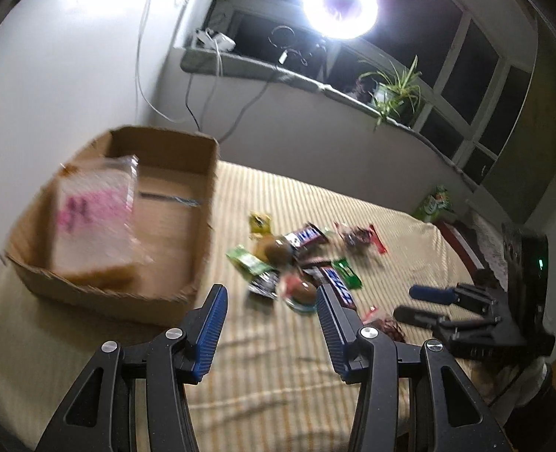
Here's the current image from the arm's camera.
- Locate the open cardboard box with one point. Not visible? Then just say can't see it.
= [174, 169]
- Locate a green packet and estimate the distance from the camera (cm). Not visible? Then just say can't see it.
= [435, 203], 89.5 centimeters
